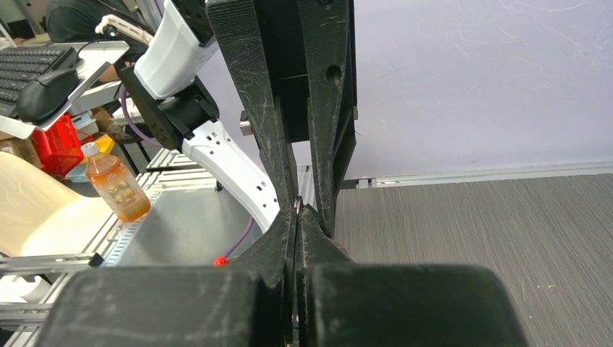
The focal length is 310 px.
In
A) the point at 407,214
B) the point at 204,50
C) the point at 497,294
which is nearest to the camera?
the point at 497,294

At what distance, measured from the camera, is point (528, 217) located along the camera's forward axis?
1.841 feet

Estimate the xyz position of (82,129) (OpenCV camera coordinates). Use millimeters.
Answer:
(-1901, -410, 2668)

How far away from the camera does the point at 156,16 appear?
57.8 centimetres

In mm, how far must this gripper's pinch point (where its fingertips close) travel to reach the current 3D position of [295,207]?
7

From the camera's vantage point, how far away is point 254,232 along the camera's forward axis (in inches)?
26.03

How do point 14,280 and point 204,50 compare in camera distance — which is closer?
point 204,50

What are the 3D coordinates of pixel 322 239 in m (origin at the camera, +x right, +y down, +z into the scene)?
(0.007, 0.020, 0.102)

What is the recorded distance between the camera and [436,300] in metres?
0.033

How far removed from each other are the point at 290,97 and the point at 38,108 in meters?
0.415

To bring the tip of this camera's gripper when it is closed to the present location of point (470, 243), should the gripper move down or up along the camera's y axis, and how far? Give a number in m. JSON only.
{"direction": "down", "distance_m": 0.098}

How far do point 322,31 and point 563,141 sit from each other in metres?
0.759

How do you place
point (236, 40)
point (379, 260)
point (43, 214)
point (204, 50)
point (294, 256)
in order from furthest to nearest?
point (43, 214) > point (379, 260) > point (204, 50) > point (236, 40) > point (294, 256)

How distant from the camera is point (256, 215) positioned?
46.4cm

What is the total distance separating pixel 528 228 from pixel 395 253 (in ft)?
0.779

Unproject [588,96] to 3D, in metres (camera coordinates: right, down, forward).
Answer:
(0.552, -0.156, 0.596)

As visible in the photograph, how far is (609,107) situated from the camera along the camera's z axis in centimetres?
60.5

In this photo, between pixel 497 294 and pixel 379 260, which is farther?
pixel 379 260

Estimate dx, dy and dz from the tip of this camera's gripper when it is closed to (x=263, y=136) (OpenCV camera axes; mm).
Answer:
(-16, -38, 4)

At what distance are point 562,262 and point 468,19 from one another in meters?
0.429

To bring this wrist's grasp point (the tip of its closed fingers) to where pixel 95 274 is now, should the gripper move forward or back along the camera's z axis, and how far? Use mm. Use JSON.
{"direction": "back", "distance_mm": 115}

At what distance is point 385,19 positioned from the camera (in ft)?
1.828

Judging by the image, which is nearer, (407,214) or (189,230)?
(407,214)

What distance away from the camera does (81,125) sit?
258.1 centimetres

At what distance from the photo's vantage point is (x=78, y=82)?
45.2 cm

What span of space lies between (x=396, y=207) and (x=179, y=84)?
461 millimetres

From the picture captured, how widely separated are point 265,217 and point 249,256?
1.195 feet
